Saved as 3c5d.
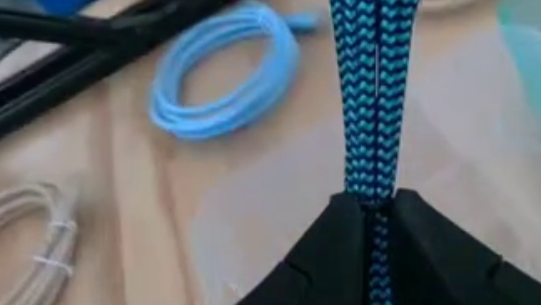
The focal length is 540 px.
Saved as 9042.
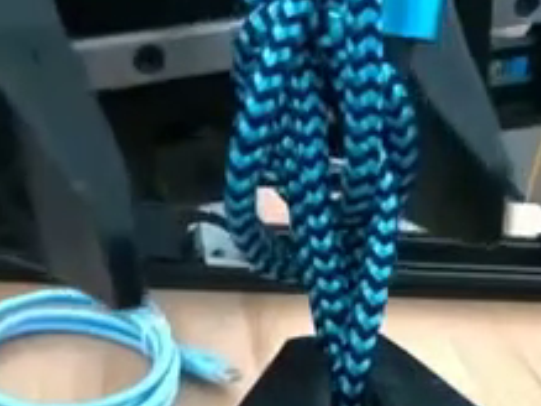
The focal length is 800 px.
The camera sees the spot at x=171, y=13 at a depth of 6 inches.
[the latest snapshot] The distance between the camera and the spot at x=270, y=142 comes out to 4 inches.
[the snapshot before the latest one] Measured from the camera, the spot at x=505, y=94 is 13 inches away.
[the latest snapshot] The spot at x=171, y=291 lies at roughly 22 inches from the camera.
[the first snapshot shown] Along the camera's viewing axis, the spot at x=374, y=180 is 4 inches out.
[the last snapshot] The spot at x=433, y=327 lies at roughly 22 inches from the camera.
